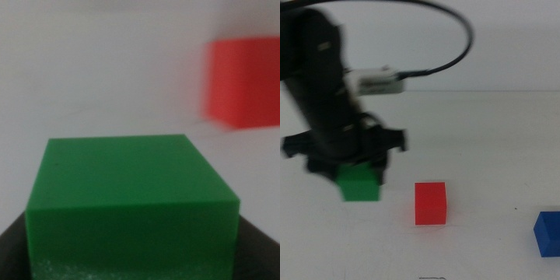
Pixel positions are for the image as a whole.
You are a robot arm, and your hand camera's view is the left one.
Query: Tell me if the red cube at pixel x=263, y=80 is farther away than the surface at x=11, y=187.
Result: nope
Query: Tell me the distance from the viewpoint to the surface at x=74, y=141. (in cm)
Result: 12.8
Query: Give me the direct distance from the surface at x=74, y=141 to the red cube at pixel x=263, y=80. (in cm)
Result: 11.7
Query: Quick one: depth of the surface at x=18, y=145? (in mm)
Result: 227
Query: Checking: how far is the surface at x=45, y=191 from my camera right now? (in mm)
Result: 87
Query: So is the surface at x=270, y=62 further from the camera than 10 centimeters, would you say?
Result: yep
